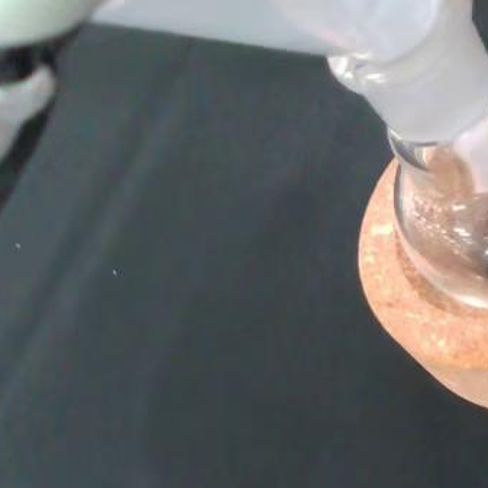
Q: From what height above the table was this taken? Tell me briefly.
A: The lens's height over the table is 0.192 meters.
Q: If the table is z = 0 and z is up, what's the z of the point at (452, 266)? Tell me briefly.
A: Measured up from the table, the point at (452, 266) is at 0.039 meters.
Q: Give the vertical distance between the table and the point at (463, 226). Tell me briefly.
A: Measured up from the table, the point at (463, 226) is at 0.045 meters.
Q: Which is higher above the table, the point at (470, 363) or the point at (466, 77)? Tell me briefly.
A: Of the point at (470, 363) and the point at (466, 77), the point at (466, 77) is higher.
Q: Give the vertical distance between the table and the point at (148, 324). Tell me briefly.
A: Relative to the table, the height of the point at (148, 324) is 0.000 meters.
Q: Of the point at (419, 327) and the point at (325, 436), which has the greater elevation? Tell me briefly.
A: The one that's higher is the point at (419, 327).
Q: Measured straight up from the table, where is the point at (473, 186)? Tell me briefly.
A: The point at (473, 186) is 0.052 meters above the table.
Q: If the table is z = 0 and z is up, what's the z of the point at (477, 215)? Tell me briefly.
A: The point at (477, 215) is 0.046 meters above the table.
